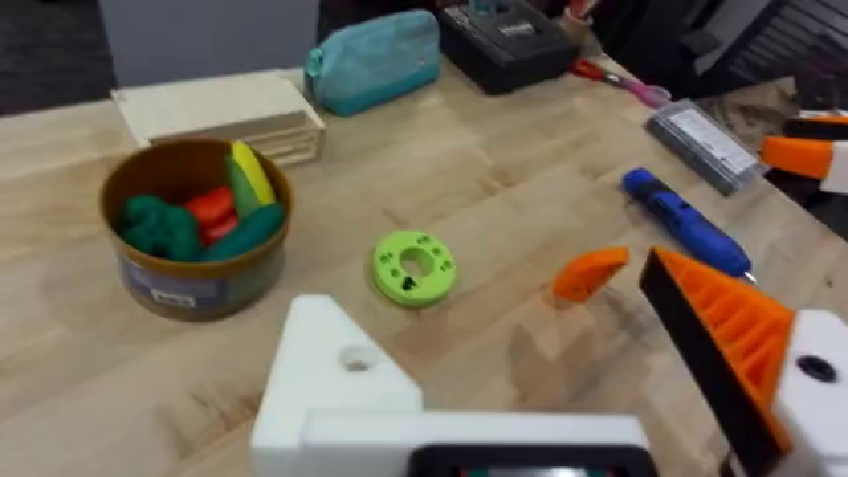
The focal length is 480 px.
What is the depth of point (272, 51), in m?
1.433
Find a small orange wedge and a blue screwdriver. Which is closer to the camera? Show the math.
Small orange wedge: at (590, 273), depth: about 51.4 cm
Blue screwdriver: at (688, 224), depth: about 65.8 cm
Compare the depths: 51.4 < 65.8
Closer: small orange wedge
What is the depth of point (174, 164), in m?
0.413
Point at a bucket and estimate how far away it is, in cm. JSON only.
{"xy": [194, 239], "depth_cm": 38.0}
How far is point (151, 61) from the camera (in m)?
1.283
